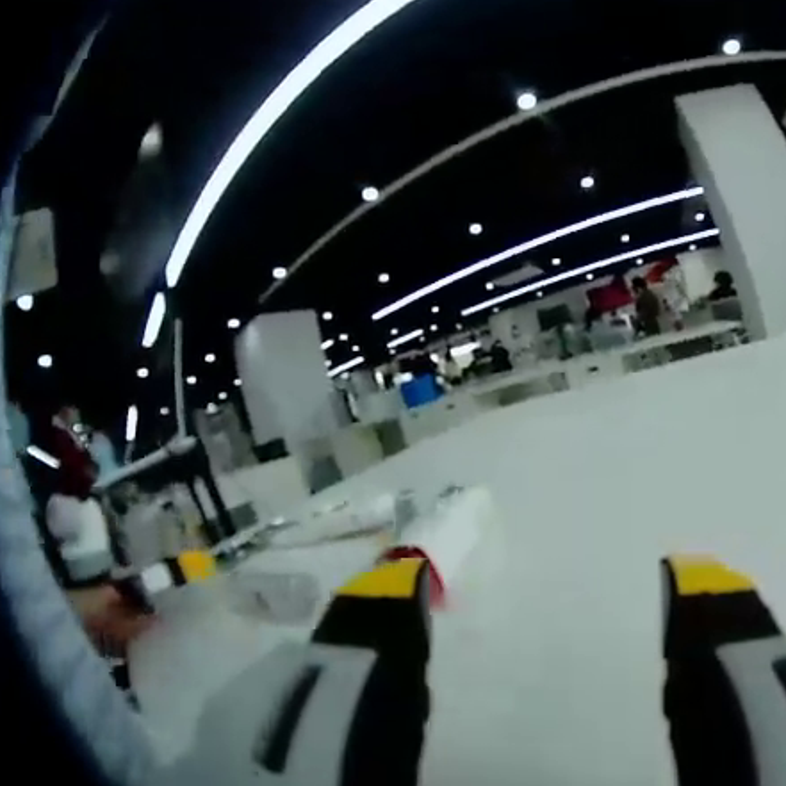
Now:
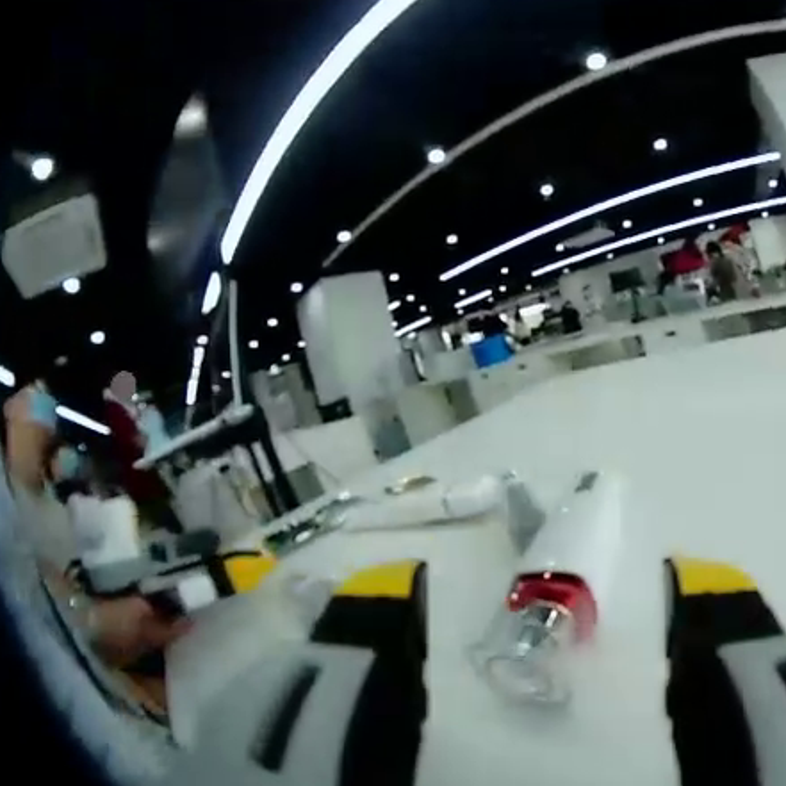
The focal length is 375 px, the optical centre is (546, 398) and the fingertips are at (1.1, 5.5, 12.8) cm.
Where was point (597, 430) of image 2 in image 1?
[533, 454]
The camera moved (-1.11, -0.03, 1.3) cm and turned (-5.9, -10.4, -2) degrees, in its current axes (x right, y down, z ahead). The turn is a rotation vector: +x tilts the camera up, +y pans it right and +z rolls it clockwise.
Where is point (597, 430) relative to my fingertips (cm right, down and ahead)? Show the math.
Same point in image 1: (533, 454)
Lens distortion: too large to triangulate
Depth ~ 38.7 cm
Right of the camera = (x - centre x) * depth / focal length = (597 - 546) * 38.7 / 375 = 5.3 cm
Down from the camera = (y - centre y) * depth / focal length = (430 - 398) * 38.7 / 375 = 3.3 cm
From the fingertips = (right, down, depth) - fingertips = (5.3, 3.3, 38.7) - (1.1, 5.5, 12.8) = (4.2, -2.2, 25.9) cm
Between the fingers? no
